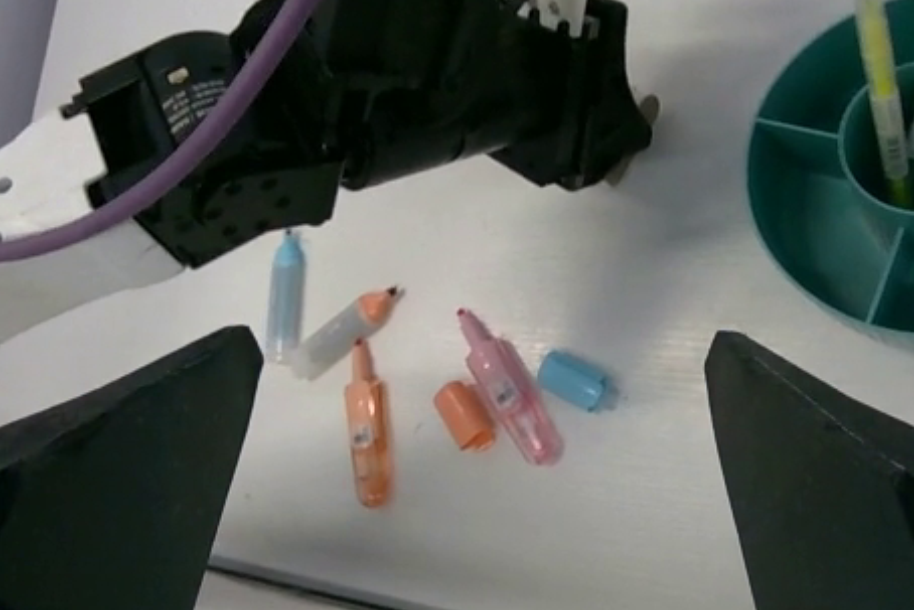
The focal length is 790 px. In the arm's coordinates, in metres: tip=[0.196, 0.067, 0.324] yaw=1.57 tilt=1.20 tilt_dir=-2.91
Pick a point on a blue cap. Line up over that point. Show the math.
Blue cap: pixel (568, 377)
Spot straight below the gripper: (802, 419)
Error right in the image ≈ -0.126 m
Error up in the image ≈ 0.027 m
Image right, in the arm's axes = (cos(yaw), sin(yaw)) = (cos(1.57), sin(1.57)) = (0.001, 1.000)
Image up, in the arm's axes = (-sin(yaw), cos(yaw)) = (-1.000, 0.001)
Move = error right · image right + error up · image up = -0.126 · (0.001, 1.000) + 0.027 · (-1.000, 0.001) = (-0.027, -0.126) m
New position = tip + move = (0.196, 0.067) + (-0.027, -0.126) = (0.169, -0.059) m
Length of the move = √((-0.027)² + (-0.126)²) = 0.129 m
Lined up already (within 0.02 m)? 0.129 ≥ 0.02, so no
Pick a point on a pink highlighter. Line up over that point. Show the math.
Pink highlighter: pixel (506, 387)
Spot straight below the gripper: (802, 419)
Error right in the image ≈ -0.168 m
Error up in the image ≈ 0.023 m
Image right, in the arm's axes = (cos(yaw), sin(yaw)) = (cos(1.57), sin(1.57)) = (0.001, 1.000)
Image up, in the arm's axes = (-sin(yaw), cos(yaw)) = (-1.000, 0.001)
Move = error right · image right + error up · image up = -0.168 · (0.001, 1.000) + 0.023 · (-1.000, 0.001) = (-0.023, -0.168) m
New position = tip + move = (0.196, 0.067) + (-0.023, -0.168) = (0.173, -0.101) m
Length of the move = √((-0.023)² + (-0.168)²) = 0.170 m
Lined up already (within 0.02 m)? 0.170 ≥ 0.02, so no
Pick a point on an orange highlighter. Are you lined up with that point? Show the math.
Orange highlighter: pixel (363, 393)
Spot straight below the gripper: (802, 419)
Error right in the image ≈ -0.281 m
Error up in the image ≈ 0.024 m
Image right, in the arm's axes = (cos(yaw), sin(yaw)) = (cos(1.57), sin(1.57)) = (0.001, 1.000)
Image up, in the arm's axes = (-sin(yaw), cos(yaw)) = (-1.000, 0.001)
Move = error right · image right + error up · image up = -0.281 · (0.001, 1.000) + 0.024 · (-1.000, 0.001) = (-0.024, -0.281) m
New position = tip + move = (0.196, 0.067) + (-0.024, -0.281) = (0.172, -0.214) m
Length of the move = √((-0.024)² + (-0.281)²) = 0.282 m
Lined up (within 0.02 m)? 0.282 ≥ 0.02, so no
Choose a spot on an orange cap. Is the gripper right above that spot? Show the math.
Orange cap: pixel (462, 411)
Spot straight below the gripper: (802, 419)
Error right in the image ≈ -0.199 m
Error up in the image ≈ 0.009 m
Image right, in the arm's axes = (cos(yaw), sin(yaw)) = (cos(1.57), sin(1.57)) = (0.001, 1.000)
Image up, in the arm's axes = (-sin(yaw), cos(yaw)) = (-1.000, 0.001)
Move = error right · image right + error up · image up = -0.199 · (0.001, 1.000) + 0.009 · (-1.000, 0.001) = (-0.009, -0.199) m
New position = tip + move = (0.196, 0.067) + (-0.009, -0.199) = (0.187, -0.132) m
Length of the move = √((-0.009)² + (-0.199)²) = 0.199 m
Lined up (within 0.02 m)? 0.199 ≥ 0.02, so no
